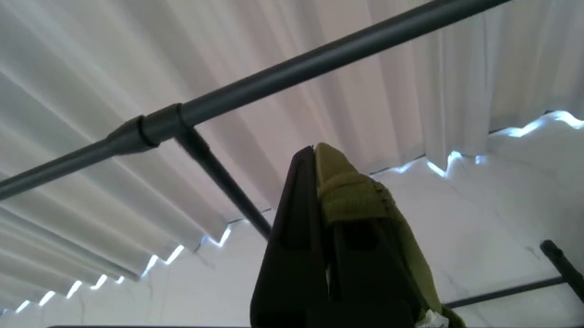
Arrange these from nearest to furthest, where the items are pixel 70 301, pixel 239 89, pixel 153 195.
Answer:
pixel 239 89 → pixel 153 195 → pixel 70 301

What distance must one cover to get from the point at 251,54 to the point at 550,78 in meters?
1.197

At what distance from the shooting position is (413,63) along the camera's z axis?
1089mm

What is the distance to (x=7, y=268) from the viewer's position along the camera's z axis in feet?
4.957

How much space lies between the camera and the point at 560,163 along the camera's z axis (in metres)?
1.238

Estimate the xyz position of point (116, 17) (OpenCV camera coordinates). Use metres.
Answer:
(-0.491, -0.414, 0.832)

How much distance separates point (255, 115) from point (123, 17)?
0.525 meters

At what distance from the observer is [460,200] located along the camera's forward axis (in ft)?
4.233

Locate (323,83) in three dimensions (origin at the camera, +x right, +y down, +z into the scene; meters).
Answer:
(0.117, -0.290, 1.077)

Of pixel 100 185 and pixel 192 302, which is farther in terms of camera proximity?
pixel 192 302

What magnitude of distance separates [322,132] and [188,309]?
41.30 inches

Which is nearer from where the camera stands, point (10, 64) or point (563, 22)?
point (10, 64)

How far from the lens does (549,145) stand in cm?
130.3

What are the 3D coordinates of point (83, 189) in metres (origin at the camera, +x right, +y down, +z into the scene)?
(-0.886, 0.110, 1.261)

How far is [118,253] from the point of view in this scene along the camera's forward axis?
1549mm

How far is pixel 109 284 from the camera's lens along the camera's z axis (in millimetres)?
1696

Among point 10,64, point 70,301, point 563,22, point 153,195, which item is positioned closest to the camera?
point 10,64

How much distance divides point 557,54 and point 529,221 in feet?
2.109

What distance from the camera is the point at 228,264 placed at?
150.4 cm

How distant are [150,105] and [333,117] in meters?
0.679

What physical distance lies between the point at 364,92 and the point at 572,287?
94.3cm

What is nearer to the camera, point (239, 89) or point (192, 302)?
point (239, 89)

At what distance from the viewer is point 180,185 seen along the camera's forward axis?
138.3cm
